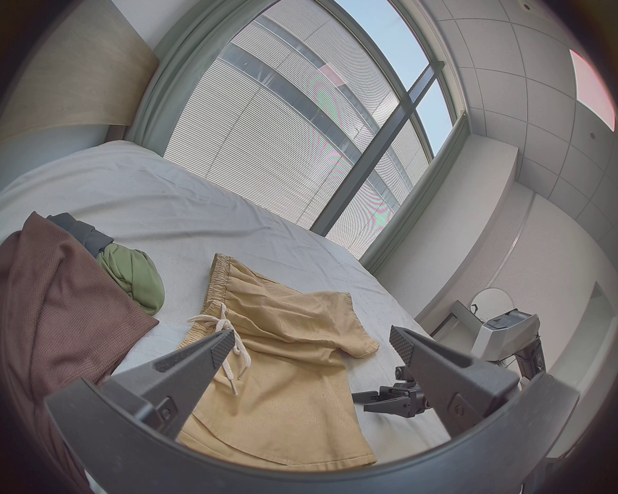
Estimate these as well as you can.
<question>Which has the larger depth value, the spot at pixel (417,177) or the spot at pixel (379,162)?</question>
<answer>the spot at pixel (417,177)</answer>
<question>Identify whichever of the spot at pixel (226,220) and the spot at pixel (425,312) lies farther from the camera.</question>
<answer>the spot at pixel (425,312)</answer>
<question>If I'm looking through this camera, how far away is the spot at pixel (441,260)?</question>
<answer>1.62 m</answer>
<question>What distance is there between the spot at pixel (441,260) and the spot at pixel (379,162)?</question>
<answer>1.32 m</answer>
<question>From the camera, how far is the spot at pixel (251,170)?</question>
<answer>1.08 m</answer>
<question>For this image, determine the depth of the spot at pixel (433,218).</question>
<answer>1.82 m</answer>
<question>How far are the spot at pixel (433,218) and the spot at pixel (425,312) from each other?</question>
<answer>1.24 m</answer>
